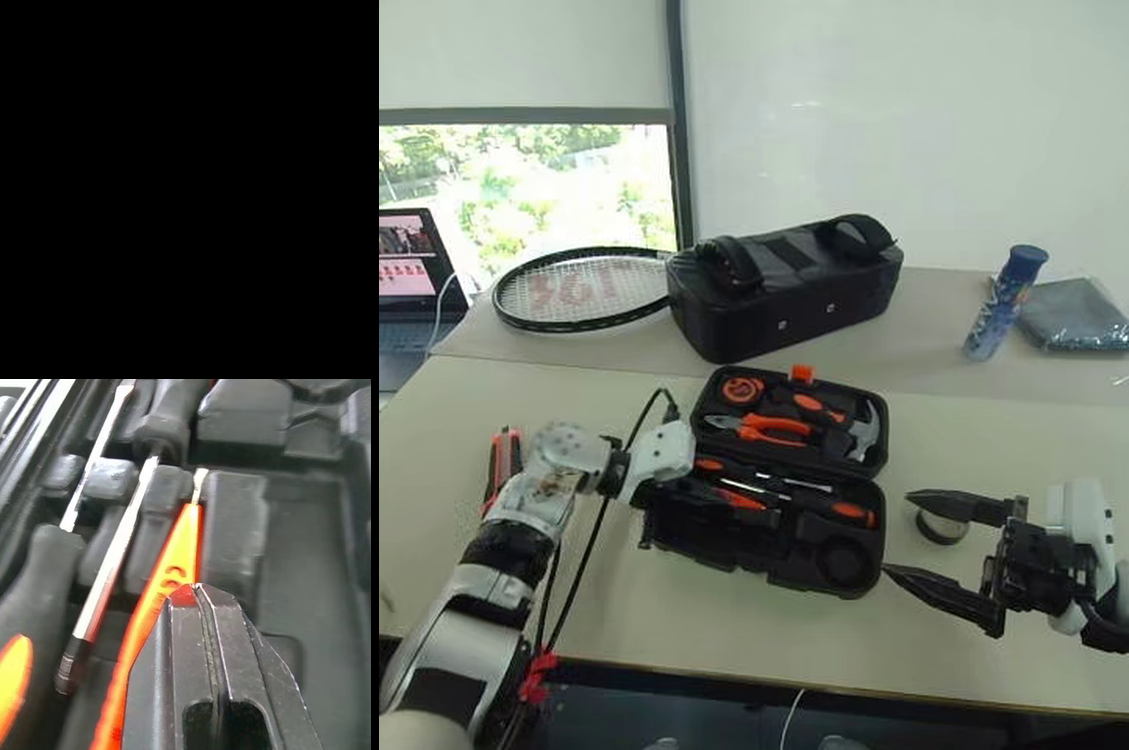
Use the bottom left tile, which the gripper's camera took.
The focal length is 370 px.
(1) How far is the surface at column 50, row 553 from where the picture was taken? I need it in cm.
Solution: roughly 11.2 centimetres
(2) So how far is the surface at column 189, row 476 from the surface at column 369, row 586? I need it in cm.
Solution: roughly 6.8 centimetres
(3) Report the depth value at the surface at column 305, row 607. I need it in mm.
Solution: roughly 118 millimetres
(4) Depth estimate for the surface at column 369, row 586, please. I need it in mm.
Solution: roughly 114 millimetres
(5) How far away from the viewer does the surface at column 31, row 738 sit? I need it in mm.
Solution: roughly 88 millimetres
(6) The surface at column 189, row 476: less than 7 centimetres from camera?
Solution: no
